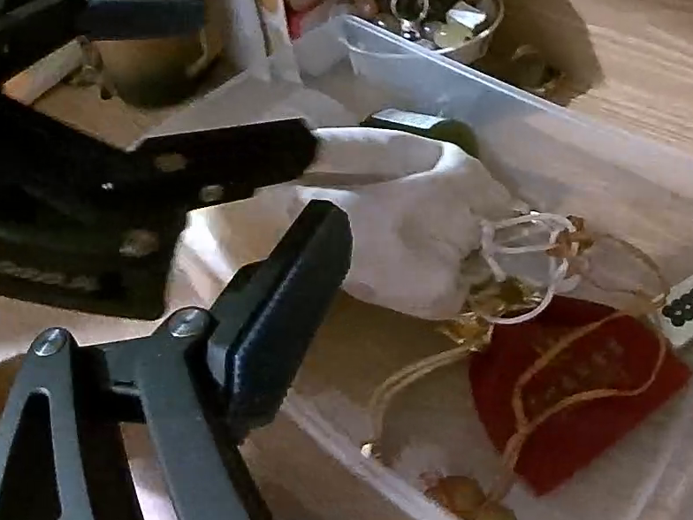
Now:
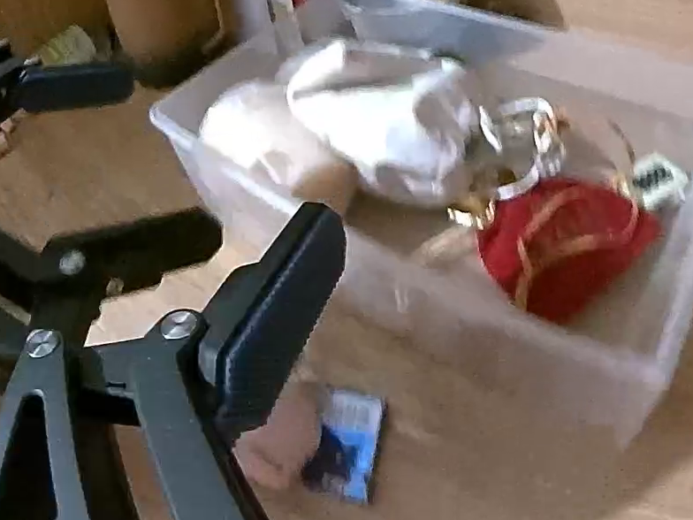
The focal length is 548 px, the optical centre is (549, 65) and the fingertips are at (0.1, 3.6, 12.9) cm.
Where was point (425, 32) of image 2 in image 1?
[435, 84]
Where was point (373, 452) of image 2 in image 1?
out of view
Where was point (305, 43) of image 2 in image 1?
[302, 78]
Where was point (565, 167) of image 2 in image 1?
[582, 288]
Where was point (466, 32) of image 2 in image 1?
[480, 97]
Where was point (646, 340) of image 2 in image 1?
out of view
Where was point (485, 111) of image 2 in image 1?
[489, 226]
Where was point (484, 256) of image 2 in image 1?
[475, 393]
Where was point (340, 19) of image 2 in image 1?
[341, 54]
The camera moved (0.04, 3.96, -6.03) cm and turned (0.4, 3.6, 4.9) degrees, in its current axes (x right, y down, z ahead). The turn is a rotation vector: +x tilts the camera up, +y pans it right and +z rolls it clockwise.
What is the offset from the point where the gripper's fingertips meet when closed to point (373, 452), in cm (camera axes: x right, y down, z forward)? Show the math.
In image 1: out of view, so can't triangulate
Estimated depth ≈ 16.3 cm
Right of the camera ≈ -6.7 cm
Down from the camera ≈ 14.8 cm
Offset = (right, down, depth) − fingertips = (-6.7, 14.8, 16.3) − (0.1, 3.6, 12.9) = (-6.8, 11.2, 3.4) cm
Would the fingertips close on that exact spot? no
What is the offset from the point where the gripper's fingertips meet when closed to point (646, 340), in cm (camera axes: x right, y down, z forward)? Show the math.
In image 1: out of view, so can't triangulate
Estimated depth ≈ 21.5 cm
Right of the camera ≈ 4.2 cm
Down from the camera ≈ 12.0 cm
Offset = (right, down, depth) − fingertips = (4.2, 12.0, 21.5) − (0.1, 3.6, 12.9) = (4.1, 8.4, 8.6) cm
Would the fingertips close on that exact spot? no
